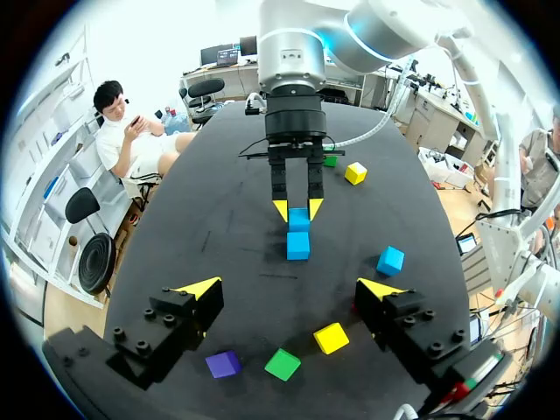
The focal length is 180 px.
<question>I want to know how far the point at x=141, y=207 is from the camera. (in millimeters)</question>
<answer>Approx. 1122 mm</answer>
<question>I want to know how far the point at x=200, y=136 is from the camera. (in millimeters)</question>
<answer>Approx. 480 mm</answer>
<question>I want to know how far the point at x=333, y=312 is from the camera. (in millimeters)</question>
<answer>Approx. 218 mm</answer>
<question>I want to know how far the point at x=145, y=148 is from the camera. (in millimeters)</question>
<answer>Approx. 877 mm</answer>
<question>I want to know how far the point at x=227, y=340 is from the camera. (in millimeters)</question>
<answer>Approx. 192 mm</answer>
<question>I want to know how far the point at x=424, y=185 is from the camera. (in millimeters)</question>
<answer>Approx. 366 mm</answer>
